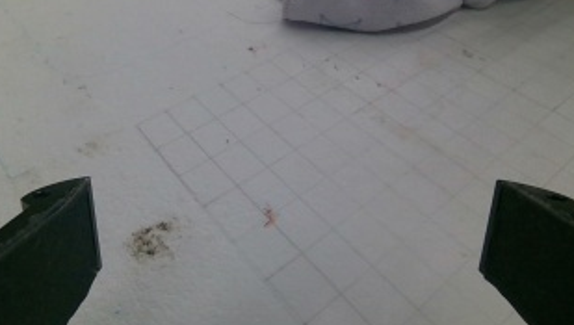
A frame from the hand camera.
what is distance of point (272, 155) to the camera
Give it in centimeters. 21.7 centimeters
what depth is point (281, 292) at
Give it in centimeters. 16.7 centimeters
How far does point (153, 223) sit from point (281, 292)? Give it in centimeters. 6.7 centimeters
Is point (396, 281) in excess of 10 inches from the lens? no
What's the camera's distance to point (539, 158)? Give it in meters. 0.226 meters
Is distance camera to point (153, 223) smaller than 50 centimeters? yes
